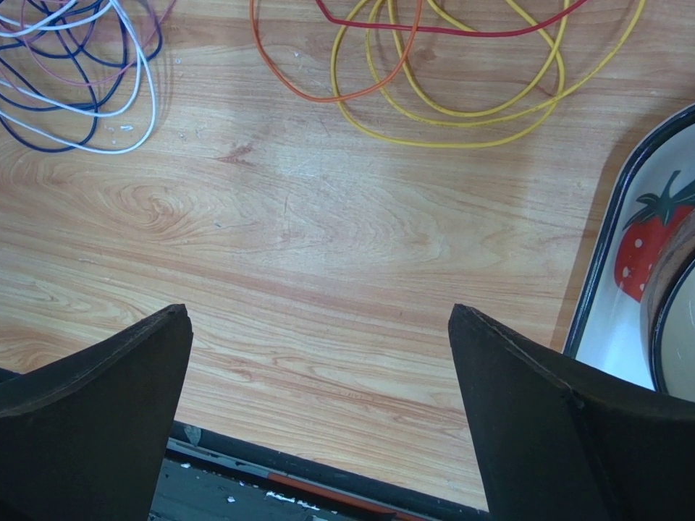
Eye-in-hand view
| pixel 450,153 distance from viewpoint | 23.0 centimetres. |
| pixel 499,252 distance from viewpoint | 24.1 centimetres. |
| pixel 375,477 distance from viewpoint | 31.1 centimetres. |
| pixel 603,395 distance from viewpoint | 7.5 centimetres. |
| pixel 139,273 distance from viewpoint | 30.4 centimetres. |
